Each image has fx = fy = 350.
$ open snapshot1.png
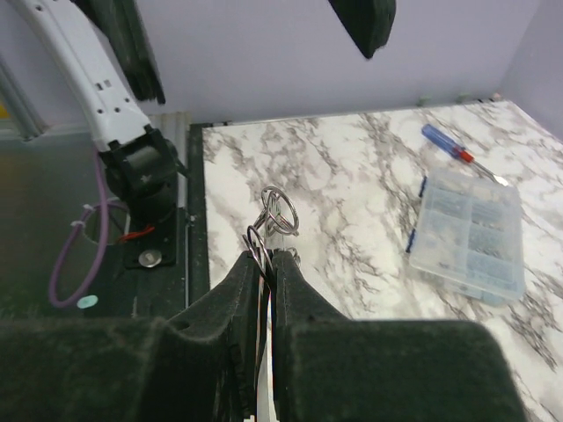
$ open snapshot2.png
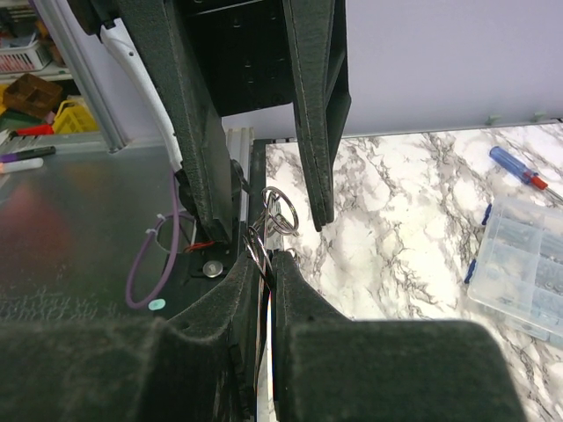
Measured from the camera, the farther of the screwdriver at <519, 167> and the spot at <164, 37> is the screwdriver at <519, 167>.
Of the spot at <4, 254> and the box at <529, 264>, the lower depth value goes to the box at <529, 264>.
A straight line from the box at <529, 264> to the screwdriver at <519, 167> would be 245 mm long.
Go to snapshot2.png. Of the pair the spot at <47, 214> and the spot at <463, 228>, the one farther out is the spot at <47, 214>.
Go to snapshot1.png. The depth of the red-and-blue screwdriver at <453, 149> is 642 mm.
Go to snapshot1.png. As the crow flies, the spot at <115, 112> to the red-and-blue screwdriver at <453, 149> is 568 mm.
